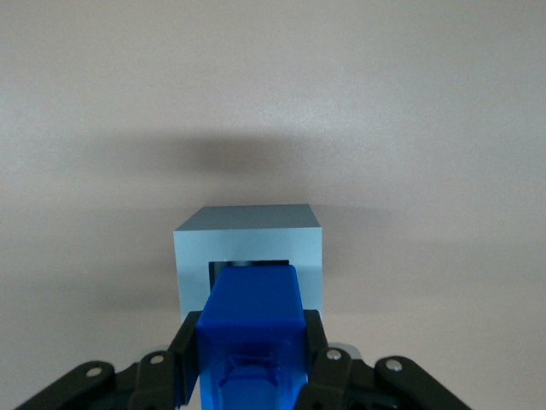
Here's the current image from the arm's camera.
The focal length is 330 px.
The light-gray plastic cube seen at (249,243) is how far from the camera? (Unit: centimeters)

20.0

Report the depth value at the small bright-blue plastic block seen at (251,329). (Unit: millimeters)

129

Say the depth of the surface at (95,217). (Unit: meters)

0.276

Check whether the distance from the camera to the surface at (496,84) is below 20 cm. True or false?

false

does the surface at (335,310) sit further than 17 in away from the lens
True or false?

false

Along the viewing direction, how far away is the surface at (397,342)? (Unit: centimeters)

29.6

